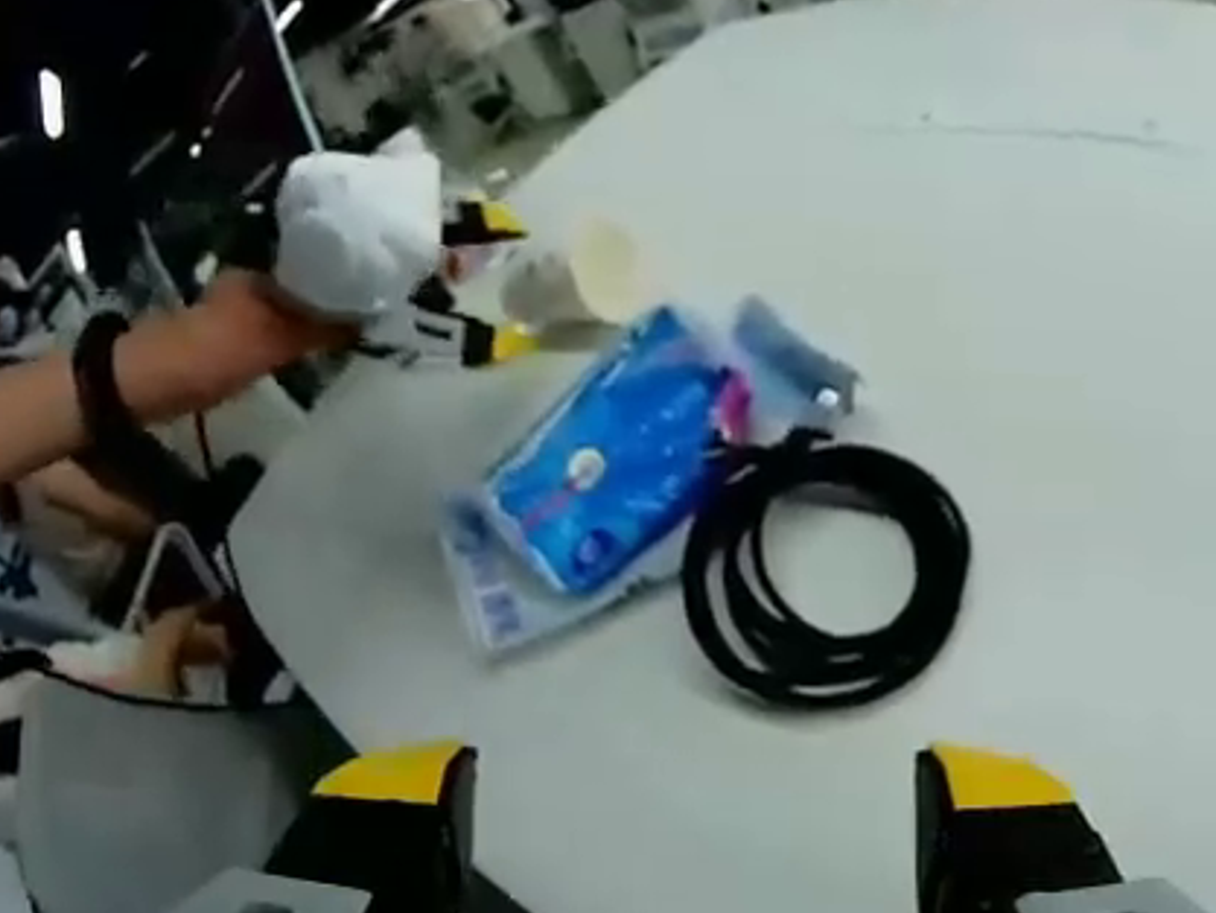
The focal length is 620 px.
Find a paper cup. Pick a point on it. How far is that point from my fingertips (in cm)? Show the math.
Where the fingertips would meet: pixel (731, 710), depth ~ 12.8 cm
Paper cup: pixel (587, 284), depth ~ 37.9 cm
Forward = object depth - fingertip depth = 37.9 - 12.8 = 25.1 cm
Right of the fingertips ~ -7.0 cm
Down from the fingertips ~ -16.6 cm
Straight-line distance = sqrt(forward**2 + right**2 + down**2) = sqrt(25.1**2 + (-7.0)**2 + (-16.6)**2) = 30.9 cm
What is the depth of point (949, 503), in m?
0.217
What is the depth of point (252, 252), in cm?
22.3
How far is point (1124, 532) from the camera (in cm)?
19.1
